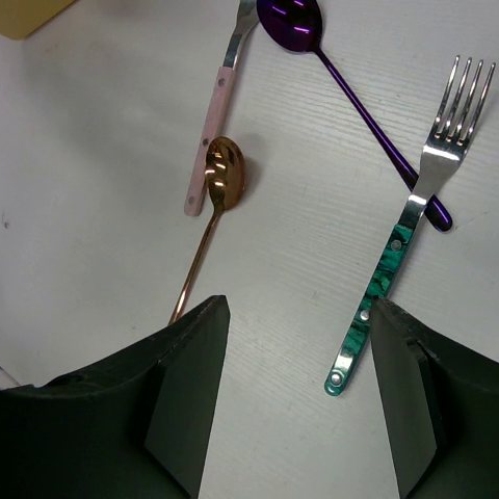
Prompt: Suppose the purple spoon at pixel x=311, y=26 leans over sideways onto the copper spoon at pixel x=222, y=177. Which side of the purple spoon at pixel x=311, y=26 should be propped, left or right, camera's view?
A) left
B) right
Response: A

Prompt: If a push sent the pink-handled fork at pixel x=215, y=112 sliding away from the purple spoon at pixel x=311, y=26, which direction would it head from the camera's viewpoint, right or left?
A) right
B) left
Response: B

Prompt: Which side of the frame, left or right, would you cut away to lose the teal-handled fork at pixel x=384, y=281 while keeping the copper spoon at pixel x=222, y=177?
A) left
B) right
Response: B

